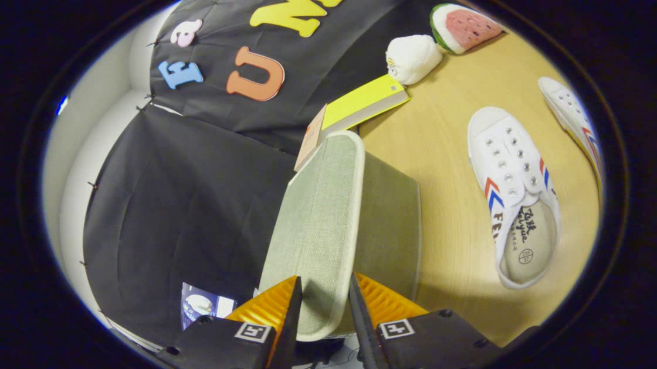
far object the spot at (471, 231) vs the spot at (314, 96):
the spot at (314, 96)
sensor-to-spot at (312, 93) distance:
76 cm
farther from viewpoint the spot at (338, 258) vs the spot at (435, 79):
the spot at (435, 79)
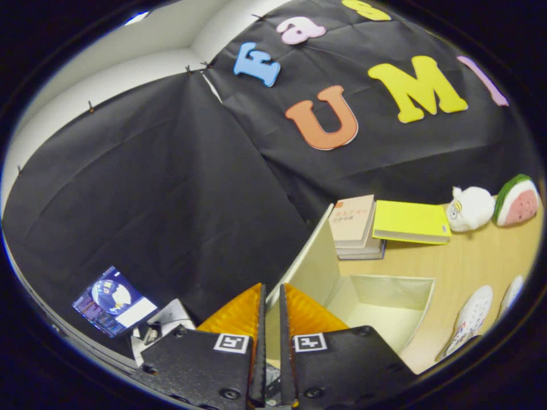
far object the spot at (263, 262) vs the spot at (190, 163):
the spot at (263, 262)
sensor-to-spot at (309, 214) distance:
106 cm
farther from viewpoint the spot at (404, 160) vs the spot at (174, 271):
the spot at (174, 271)
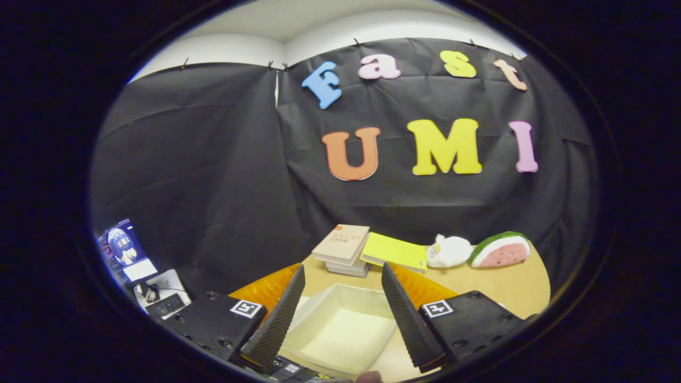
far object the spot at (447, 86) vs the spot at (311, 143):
the spot at (311, 143)
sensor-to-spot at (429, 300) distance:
8 cm
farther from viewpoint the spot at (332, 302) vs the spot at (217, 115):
the spot at (217, 115)
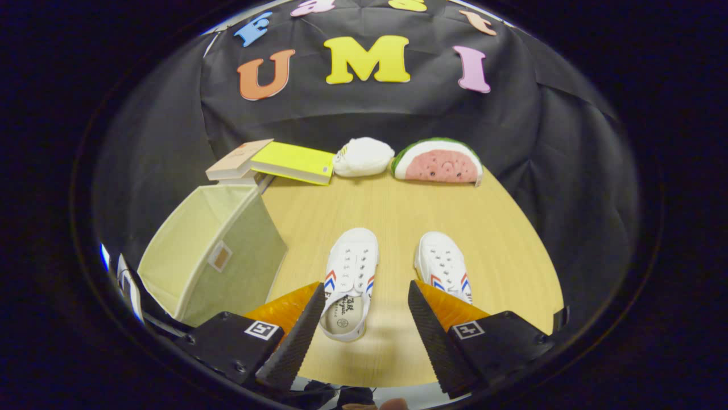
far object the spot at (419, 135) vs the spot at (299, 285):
the spot at (419, 135)
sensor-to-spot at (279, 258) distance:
32 cm
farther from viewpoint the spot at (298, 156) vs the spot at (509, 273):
the spot at (298, 156)
